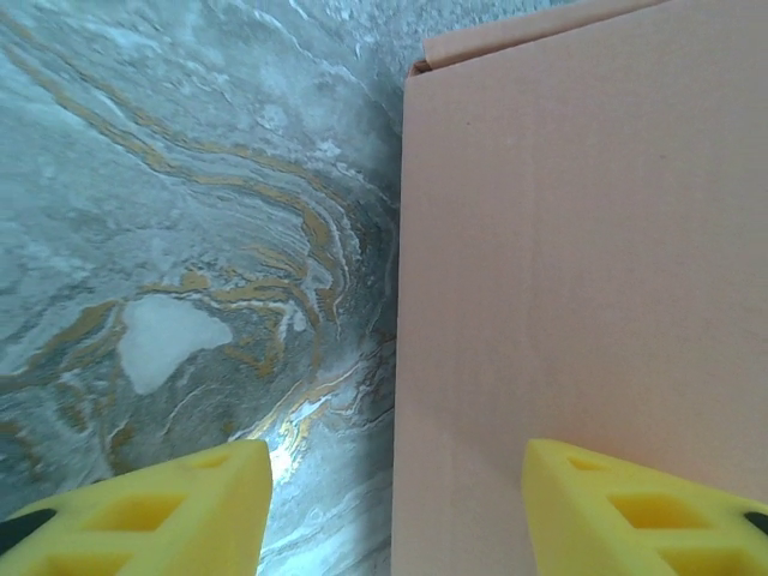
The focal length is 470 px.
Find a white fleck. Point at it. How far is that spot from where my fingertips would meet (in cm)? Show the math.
Where the fingertips would meet: pixel (396, 465), depth ≈ 9.3 cm
White fleck: pixel (169, 329), depth ≈ 9.6 cm
Ahead = object depth - fingertip depth = 9.6 - 9.3 = 0.3 cm
Right of the fingertips ≈ -4.6 cm
Down from the fingertips ≈ -2.7 cm
Distance = √(ahead² + right² + down²) = √(0.3² + (-4.6)² + (-2.7)²) = 5.3 cm
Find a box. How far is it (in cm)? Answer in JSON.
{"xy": [585, 252], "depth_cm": 8.0}
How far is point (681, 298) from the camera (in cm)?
7.2
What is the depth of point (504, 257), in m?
0.087
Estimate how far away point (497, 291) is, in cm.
8.9
